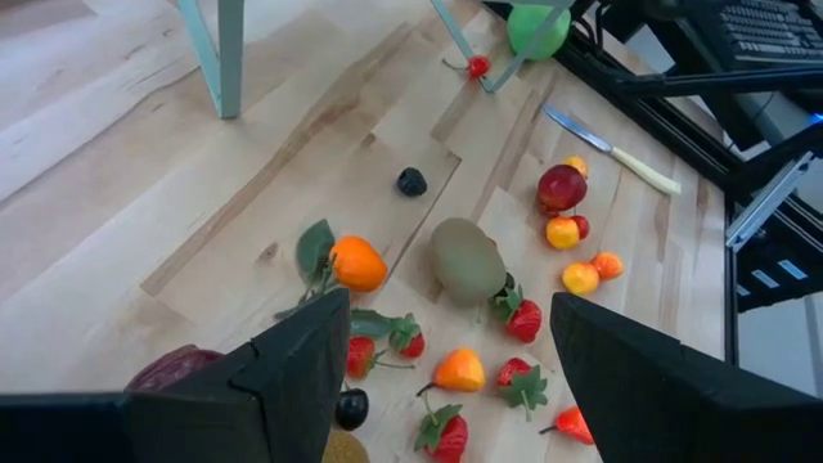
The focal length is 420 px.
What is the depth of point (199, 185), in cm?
30.1
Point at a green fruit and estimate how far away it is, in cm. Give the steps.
Position in the image: (467, 263)
Edge pixels: (440, 225), (489, 296)
Span in pixels = √((489 − 440)² + (296 − 225)²) = 86 px
Real span ≈ 6.8 cm
Depth = focal length × real span ÷ span in pixels = 420 × 6.8 ÷ 86 = 33.2 cm
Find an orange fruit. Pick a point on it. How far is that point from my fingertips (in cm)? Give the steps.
Where the fingertips would meet: pixel (453, 308), depth ≈ 11.0 cm
Orange fruit: pixel (361, 269), depth ≈ 28.4 cm
Forward = object depth − fingertip depth = 28.4 − 11.0 = 17.4 cm
Right of the fingertips ≈ -4.6 cm
Down from the fingertips ≈ 0.4 cm
Straight-line distance = √(forward² + right² + down²) = √(17.4² + (-4.6)² + 0.4²) = 18.0 cm
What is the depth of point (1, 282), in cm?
23.2
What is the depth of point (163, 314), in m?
0.257
